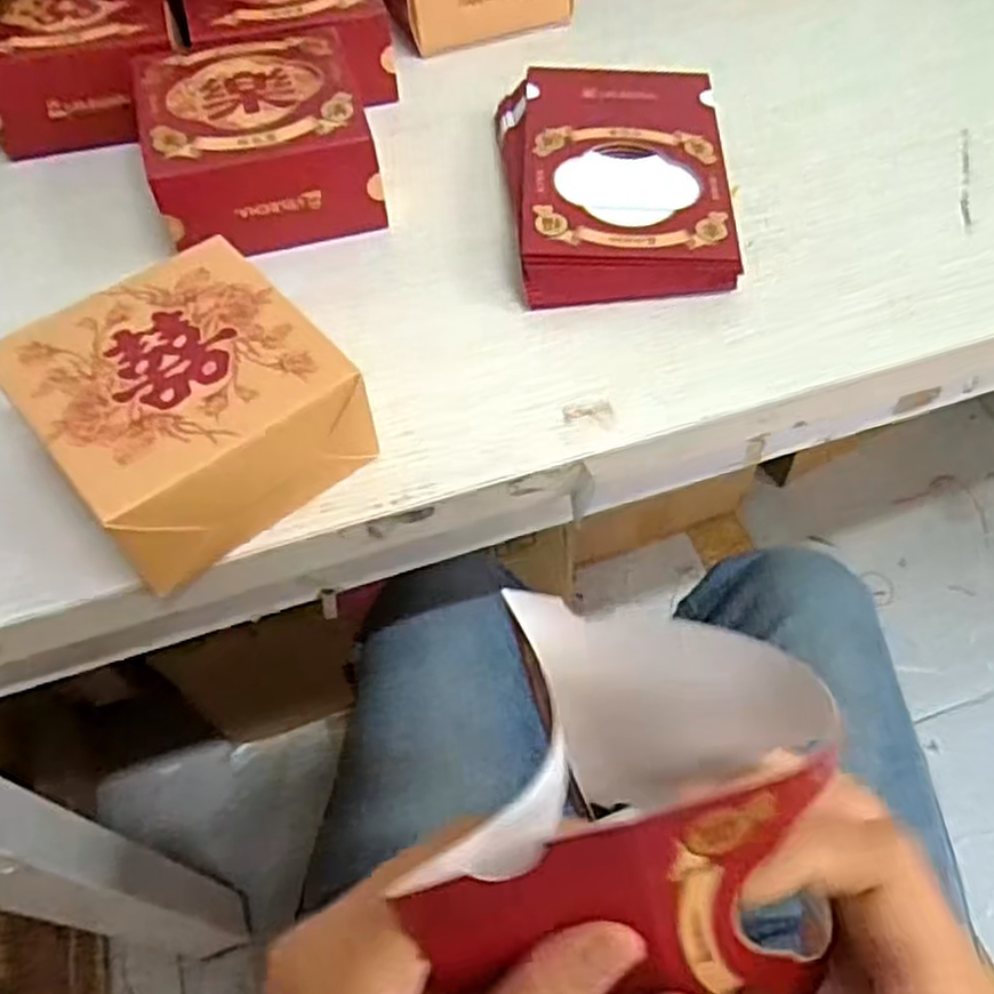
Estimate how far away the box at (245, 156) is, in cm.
43.0
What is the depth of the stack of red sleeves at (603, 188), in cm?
43.9
